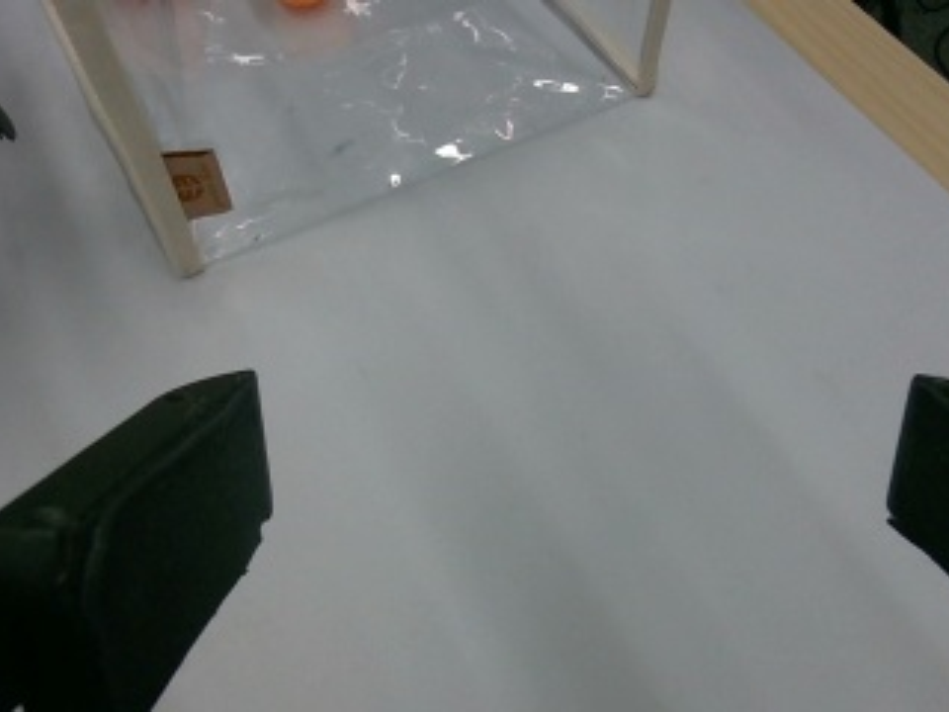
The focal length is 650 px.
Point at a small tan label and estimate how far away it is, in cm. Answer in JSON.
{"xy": [194, 170], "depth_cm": 23.6}
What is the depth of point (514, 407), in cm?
25.7
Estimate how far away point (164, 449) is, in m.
0.065
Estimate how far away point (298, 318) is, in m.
0.267
